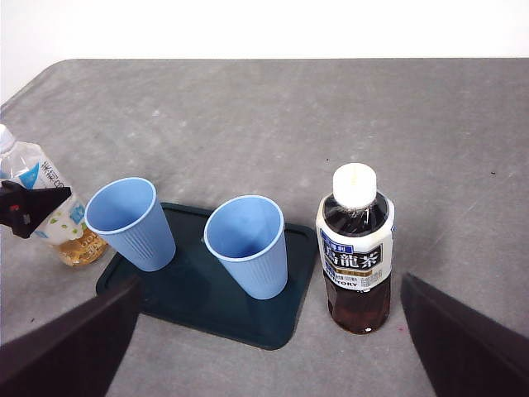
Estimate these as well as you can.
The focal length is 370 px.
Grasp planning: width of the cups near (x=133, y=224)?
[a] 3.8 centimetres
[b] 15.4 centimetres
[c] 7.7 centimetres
c
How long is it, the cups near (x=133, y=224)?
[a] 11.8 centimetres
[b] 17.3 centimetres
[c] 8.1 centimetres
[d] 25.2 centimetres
a
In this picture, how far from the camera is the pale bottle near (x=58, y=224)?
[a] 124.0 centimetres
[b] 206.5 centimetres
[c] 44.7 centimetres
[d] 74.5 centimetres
c
